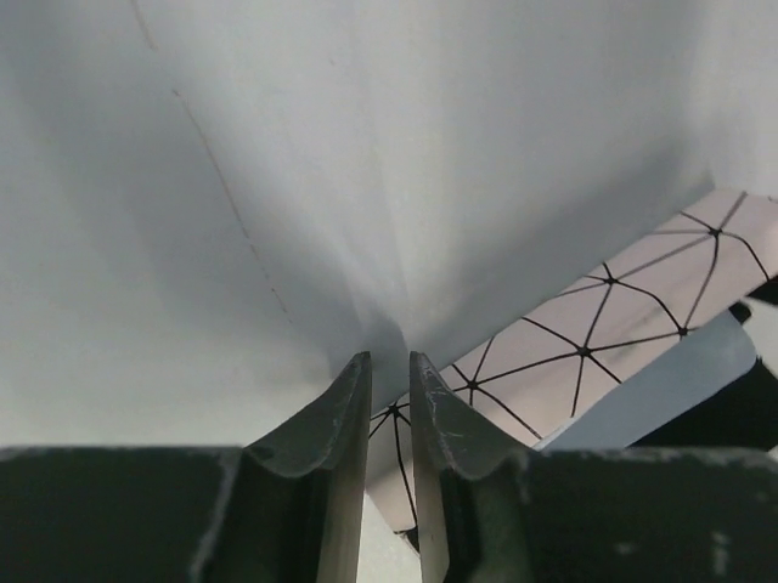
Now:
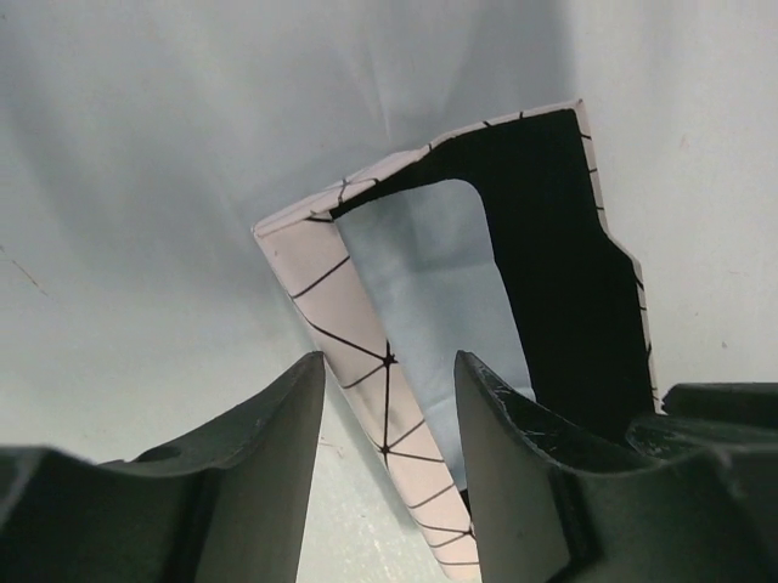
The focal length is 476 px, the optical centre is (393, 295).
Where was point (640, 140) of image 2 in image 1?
out of view
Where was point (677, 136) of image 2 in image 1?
out of view
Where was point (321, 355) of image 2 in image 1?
on the gripper
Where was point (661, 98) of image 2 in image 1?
out of view
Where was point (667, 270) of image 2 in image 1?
out of view
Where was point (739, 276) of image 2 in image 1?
out of view
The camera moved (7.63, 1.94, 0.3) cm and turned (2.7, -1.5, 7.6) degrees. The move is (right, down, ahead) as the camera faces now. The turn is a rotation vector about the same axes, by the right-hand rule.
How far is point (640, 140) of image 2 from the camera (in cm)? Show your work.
Match in image 1: out of view, so can't triangulate
Estimated depth ~ 18.9 cm
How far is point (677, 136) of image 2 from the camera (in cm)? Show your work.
Match in image 1: out of view, so can't triangulate
Estimated depth ~ 19.4 cm
